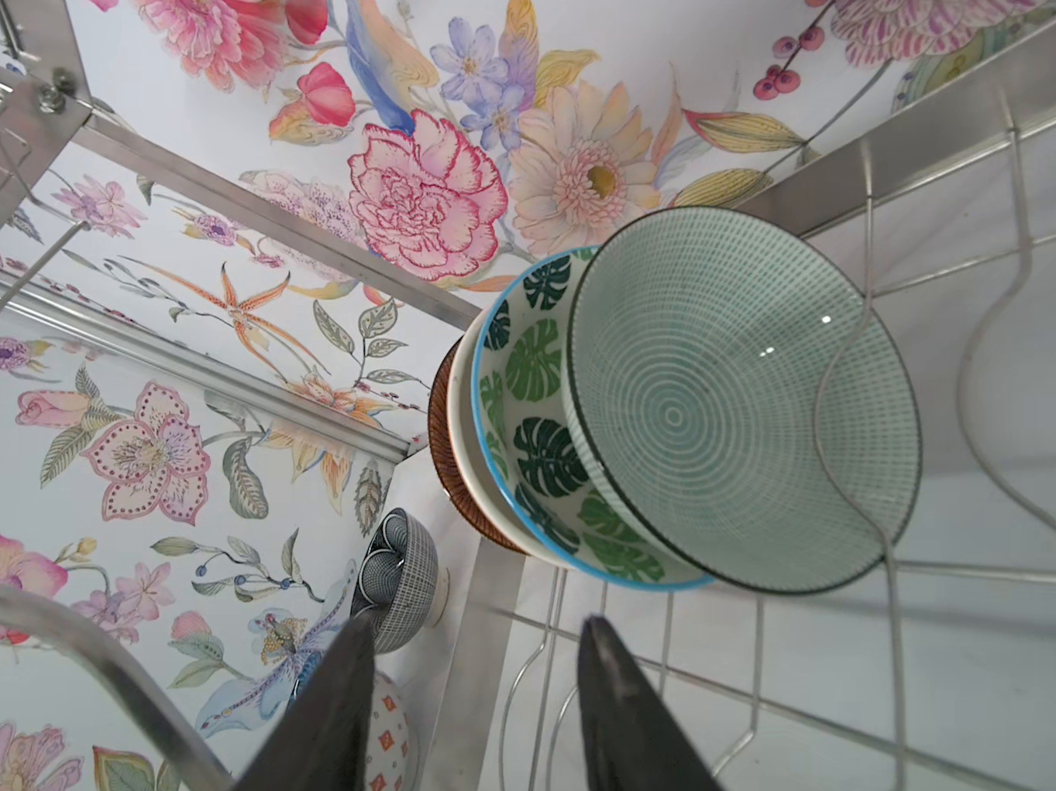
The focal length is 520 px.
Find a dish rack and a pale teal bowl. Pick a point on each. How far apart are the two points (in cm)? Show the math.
Dish rack: at (1033, 119), depth ≈ 14.6 cm
Pale teal bowl: at (742, 398), depth ≈ 19.1 cm
Difference across the image ≈ 9.7 cm
Depth difference = 19.1 − 14.6 = 4.5 cm
Straight-line distance = √(difference across the image² + depth difference²) = √(9.7² + 4.5²) = 10.7 cm
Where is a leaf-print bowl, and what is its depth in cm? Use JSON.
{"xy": [529, 425], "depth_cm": 22.0}
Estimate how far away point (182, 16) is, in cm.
32.9
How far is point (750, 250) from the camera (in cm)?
18.3
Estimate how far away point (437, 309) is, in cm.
32.2
